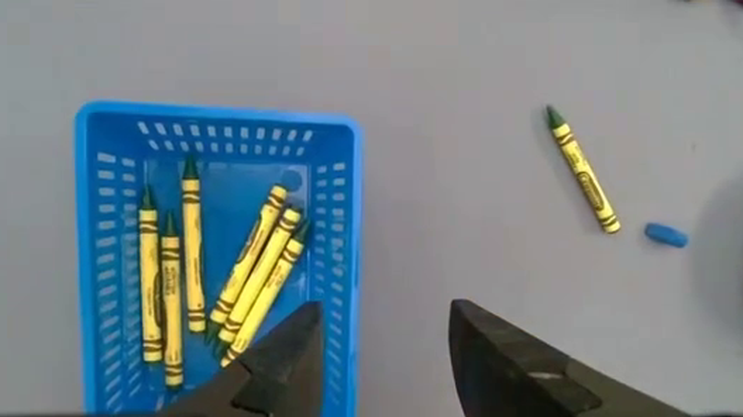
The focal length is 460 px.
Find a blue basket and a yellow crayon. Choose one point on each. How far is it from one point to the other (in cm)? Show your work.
Blue basket: at (258, 148), depth ≈ 22.3 cm
Yellow crayon: at (573, 152), depth ≈ 27.7 cm
Offset in the image plane ≈ 18.1 cm
Depth offset = 27.7 - 22.3 = 5.4 cm
Total distance = √(offset in the image plane² + depth offset²) = √(18.1² + 5.4²) = 18.9 cm
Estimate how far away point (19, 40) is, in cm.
21.5
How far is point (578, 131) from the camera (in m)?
0.283
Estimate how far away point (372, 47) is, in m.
0.251
